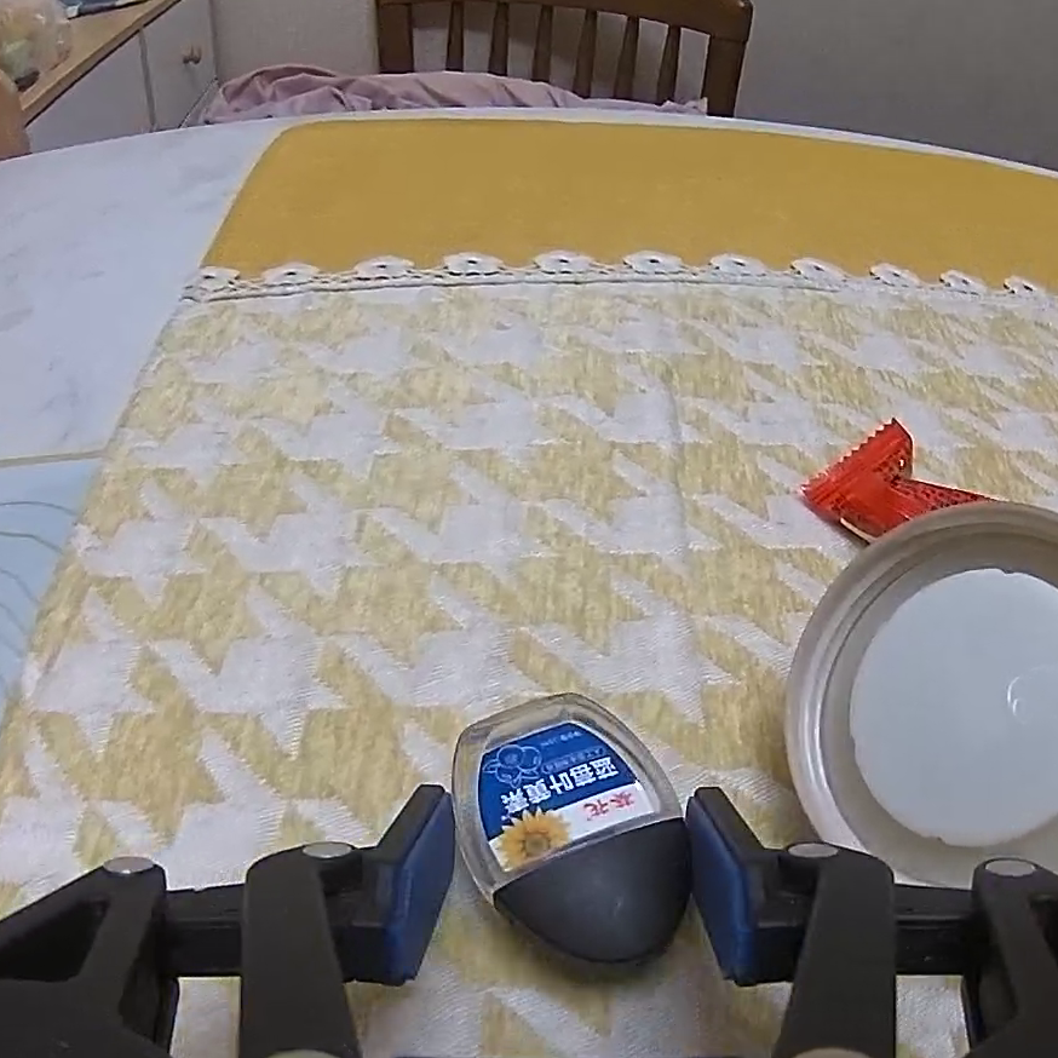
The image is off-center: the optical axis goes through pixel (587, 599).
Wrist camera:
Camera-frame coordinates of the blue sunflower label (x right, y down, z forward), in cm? -0.3, 3.3, 15.1
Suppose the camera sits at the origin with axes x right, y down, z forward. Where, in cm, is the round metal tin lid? 8.2, -1.1, 16.0
